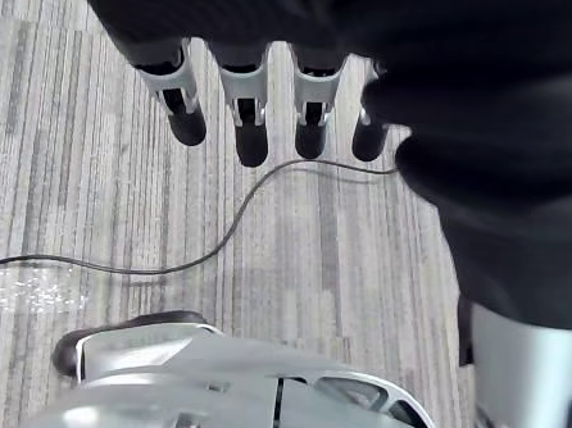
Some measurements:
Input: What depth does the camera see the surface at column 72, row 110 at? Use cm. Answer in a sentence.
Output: The surface at column 72, row 110 appears at a camera distance of 57.7 centimetres.
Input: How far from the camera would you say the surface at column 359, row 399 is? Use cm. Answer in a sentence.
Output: The surface at column 359, row 399 sits 16.3 centimetres from the camera.
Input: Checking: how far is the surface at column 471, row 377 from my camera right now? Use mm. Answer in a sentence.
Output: Measured from the camera, the surface at column 471, row 377 is 697 millimetres away.
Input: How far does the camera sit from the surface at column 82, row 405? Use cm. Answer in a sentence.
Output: The surface at column 82, row 405 appears at a camera distance of 11.7 centimetres.
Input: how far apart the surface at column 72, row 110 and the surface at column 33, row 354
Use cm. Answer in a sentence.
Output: The vector from the surface at column 72, row 110 to the surface at column 33, row 354 has a length of 34.0 centimetres.
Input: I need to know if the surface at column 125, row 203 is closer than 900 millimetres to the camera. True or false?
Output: True.
